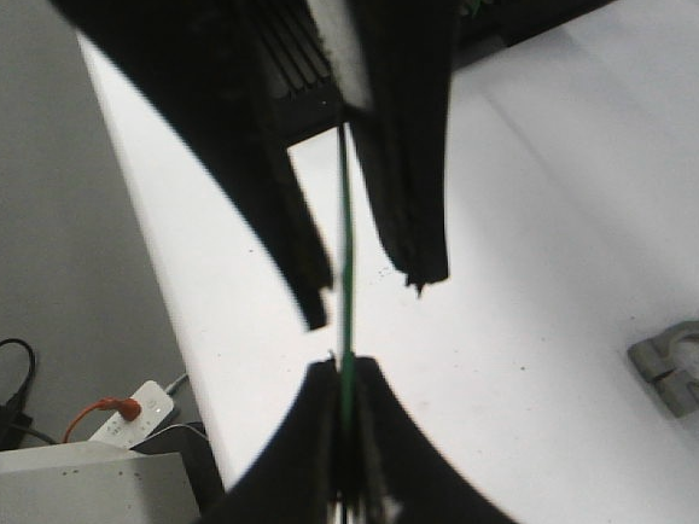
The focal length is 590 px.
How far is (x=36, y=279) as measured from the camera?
129.5 centimetres

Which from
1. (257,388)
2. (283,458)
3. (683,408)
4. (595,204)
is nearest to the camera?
(283,458)

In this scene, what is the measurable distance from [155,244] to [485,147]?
0.224 meters

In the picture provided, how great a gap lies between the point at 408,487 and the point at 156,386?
1155 mm

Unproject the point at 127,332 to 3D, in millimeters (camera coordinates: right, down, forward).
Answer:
(-453, 144, 1211)

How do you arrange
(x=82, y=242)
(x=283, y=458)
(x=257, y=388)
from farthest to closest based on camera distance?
(x=82, y=242) → (x=257, y=388) → (x=283, y=458)

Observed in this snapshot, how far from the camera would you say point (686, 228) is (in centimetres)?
34.5

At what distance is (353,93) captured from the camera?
0.353 feet

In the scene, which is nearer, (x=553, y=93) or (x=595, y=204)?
(x=595, y=204)

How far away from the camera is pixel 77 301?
1258mm

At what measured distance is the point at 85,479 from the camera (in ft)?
2.256

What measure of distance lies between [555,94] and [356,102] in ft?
1.098

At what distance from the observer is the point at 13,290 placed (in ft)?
4.229

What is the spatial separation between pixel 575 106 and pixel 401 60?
34.4cm

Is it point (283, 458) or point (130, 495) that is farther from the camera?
point (130, 495)

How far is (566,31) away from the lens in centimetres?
42.5

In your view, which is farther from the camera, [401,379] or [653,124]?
[653,124]

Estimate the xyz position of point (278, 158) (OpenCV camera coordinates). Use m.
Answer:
(-0.011, -0.016, 0.092)

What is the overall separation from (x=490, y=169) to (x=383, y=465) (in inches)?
12.80

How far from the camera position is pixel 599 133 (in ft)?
1.255

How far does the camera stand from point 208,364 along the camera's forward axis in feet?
1.117

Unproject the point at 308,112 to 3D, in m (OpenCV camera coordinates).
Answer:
(-0.028, -0.101, 0.398)

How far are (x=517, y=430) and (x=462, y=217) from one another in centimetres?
12.8
